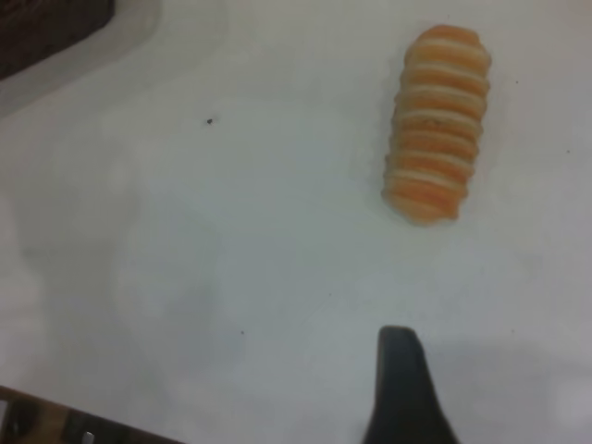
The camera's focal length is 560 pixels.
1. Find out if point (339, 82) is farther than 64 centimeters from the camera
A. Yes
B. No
B
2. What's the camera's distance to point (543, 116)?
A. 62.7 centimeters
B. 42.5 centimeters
B
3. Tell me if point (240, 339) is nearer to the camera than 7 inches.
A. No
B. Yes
A
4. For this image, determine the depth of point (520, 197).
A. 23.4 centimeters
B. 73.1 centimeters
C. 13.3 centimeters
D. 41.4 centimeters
D
